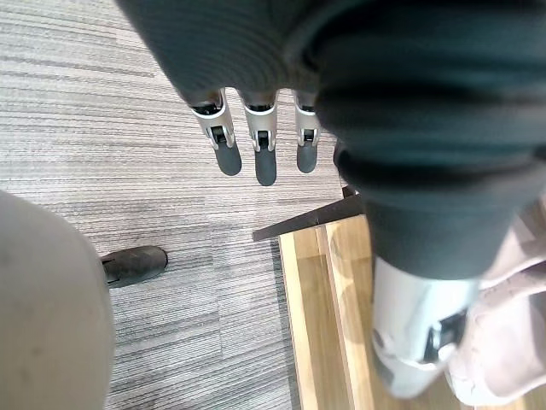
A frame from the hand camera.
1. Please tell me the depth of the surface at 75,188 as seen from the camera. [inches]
Depth: 18.1 in.
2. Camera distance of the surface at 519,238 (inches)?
About 7.8 in from the camera.
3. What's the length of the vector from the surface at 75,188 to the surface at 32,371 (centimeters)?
About 41.4 cm.
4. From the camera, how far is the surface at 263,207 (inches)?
I'd estimate 23.6 in.
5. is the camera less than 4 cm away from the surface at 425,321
No.
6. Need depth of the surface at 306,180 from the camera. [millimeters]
Somewhere near 663 mm.
